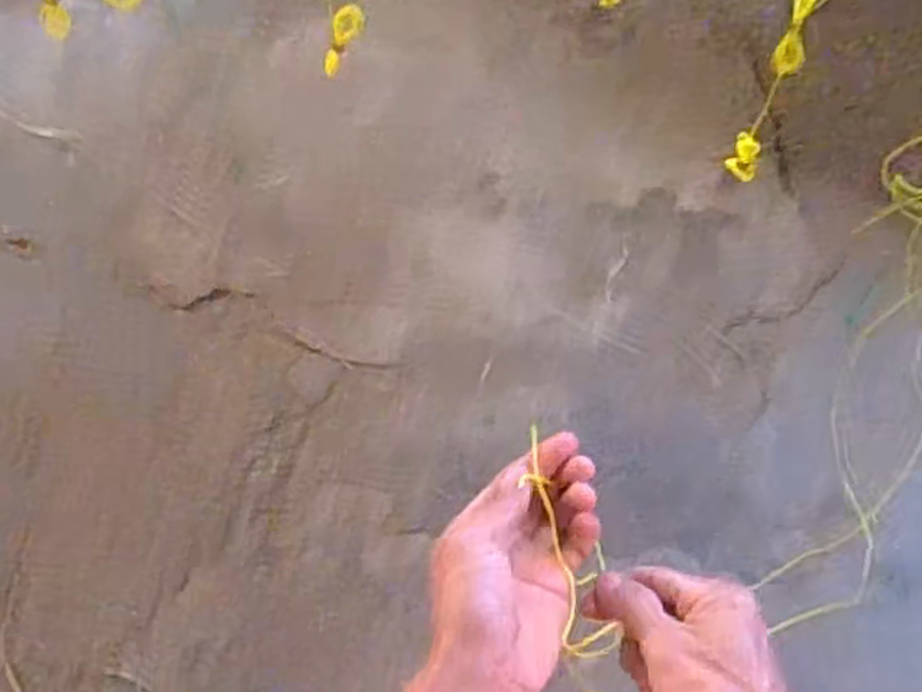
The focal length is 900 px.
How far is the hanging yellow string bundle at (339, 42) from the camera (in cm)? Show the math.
Opposite edges: (361, 8), (324, 72)
Actual size ~ 6.7 cm
Size in the image = sqrt((361 - 324)**2 + (72 - 8)**2) = 74 px
Depth = focal length * actual size / size in the image = 900 * 6.7 / 74 = 81.5 cm
